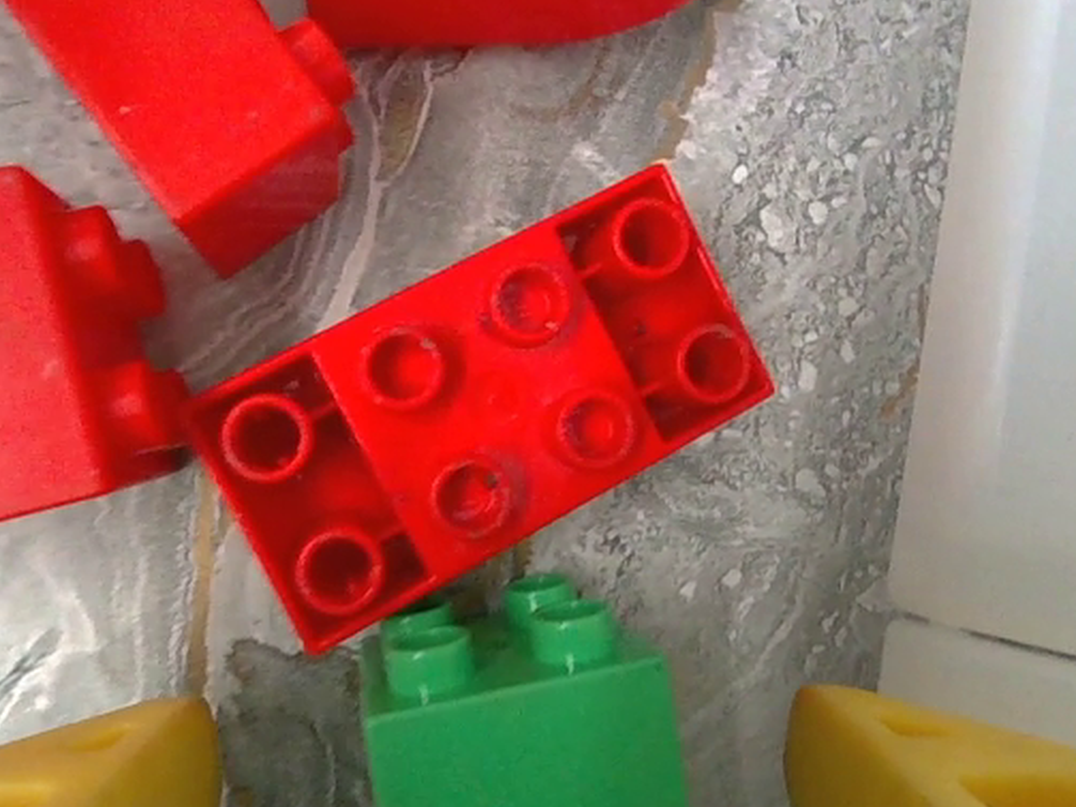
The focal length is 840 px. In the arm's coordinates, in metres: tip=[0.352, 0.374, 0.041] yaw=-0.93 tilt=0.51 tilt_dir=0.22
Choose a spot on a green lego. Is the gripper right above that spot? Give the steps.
Green lego: pixel (518, 726)
Going straight down, the gripper lands at: (504, 732)
Gap right in the image ≈ -0.001 m
Gap up in the image ≈ 0.004 m
Image right, in the arm's axes = (cos(yaw), sin(yaw)) = (cos(-0.93), sin(-0.93)) = (0.598, -0.802)
Image up, in the arm's axes = (-sin(yaw), cos(yaw)) = (0.802, 0.598)
Move = gap right × image right + gap up × image up = -0.001 × (0.598, -0.802) + 0.004 × (0.802, 0.598) = (0.003, 0.003) m
New position = tip + move = (0.352, 0.374) + (0.003, 0.003) = (0.355, 0.377) m
Distance to move = √(0.003² + 0.003²) = 0.004 m
Lined up (within 0.02 m)? 0.004 < 0.02, so yes
